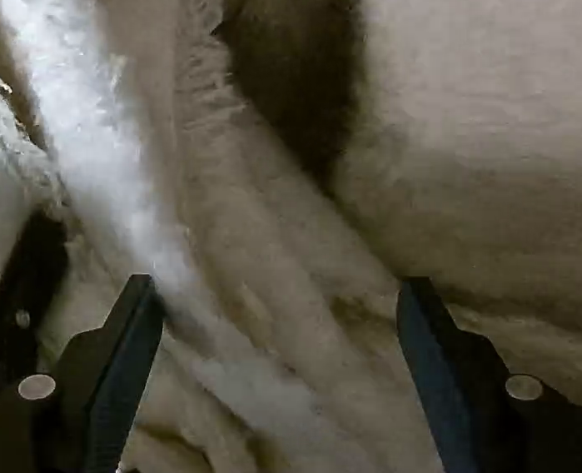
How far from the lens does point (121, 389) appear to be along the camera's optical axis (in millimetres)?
91

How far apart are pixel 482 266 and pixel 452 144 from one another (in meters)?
0.033

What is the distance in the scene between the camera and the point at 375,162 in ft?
0.415

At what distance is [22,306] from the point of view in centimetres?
14.1

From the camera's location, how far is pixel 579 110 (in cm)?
8.3

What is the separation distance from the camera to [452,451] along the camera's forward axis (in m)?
0.082

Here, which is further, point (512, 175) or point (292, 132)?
point (292, 132)

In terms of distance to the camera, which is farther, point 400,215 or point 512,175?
point 400,215

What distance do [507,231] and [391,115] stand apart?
0.038 m

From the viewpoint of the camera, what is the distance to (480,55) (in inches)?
3.60

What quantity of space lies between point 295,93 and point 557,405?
9.8 centimetres

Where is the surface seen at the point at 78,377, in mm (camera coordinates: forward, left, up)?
(84, 37, -26)

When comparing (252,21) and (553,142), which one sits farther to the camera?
(252,21)

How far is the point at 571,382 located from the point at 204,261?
0.097 metres

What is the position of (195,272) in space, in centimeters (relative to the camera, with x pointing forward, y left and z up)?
(11.6, 2.1, -0.9)

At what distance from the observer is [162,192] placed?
111 millimetres

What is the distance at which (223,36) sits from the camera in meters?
0.139

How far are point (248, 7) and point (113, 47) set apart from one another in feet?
0.140

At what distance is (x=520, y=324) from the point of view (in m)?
0.122

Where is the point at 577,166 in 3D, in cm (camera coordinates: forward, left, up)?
(9.0, -5.6, 1.2)

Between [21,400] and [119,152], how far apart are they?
2.29 inches
